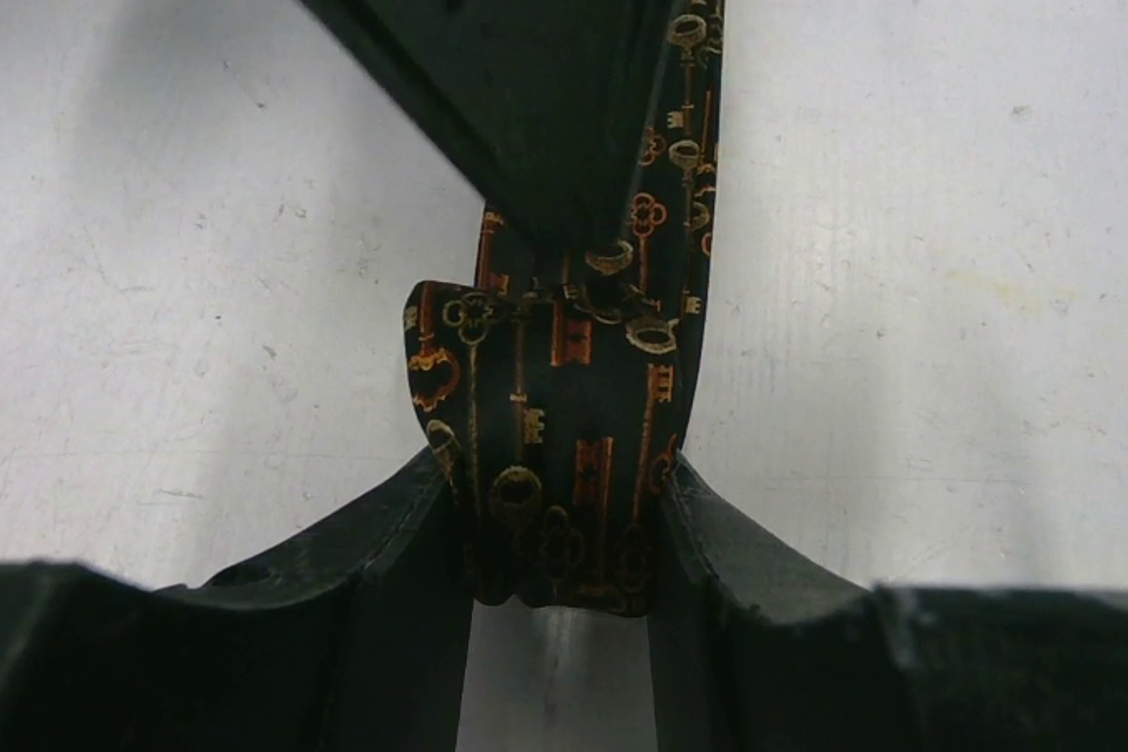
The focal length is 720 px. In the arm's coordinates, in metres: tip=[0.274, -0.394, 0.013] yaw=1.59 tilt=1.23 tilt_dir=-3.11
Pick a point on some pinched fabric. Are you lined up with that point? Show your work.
Pinched fabric: at (554, 349)
Spot straight below the gripper: (562, 444)
Error right in the image ~ 0.001 m
Error up in the image ~ 0.005 m
Image right, in the arm's axes = (cos(yaw), sin(yaw)) = (cos(1.59), sin(1.59)) = (-0.019, 1.000)
Image up, in the arm's axes = (-sin(yaw), cos(yaw)) = (-1.000, -0.019)
Move = error right * image right + error up * image up = 0.001 * (-0.019, 1.000) + 0.005 * (-1.000, -0.019) = (-0.005, 0.001) m
New position = tip + move = (0.274, -0.394) + (-0.005, 0.001) = (0.269, -0.393) m
Length of the move = sqrt((-0.005)**2 + 0.001**2) = 0.005 m
Lined up (within 0.02 m)? 0.005 < 0.02, so yes
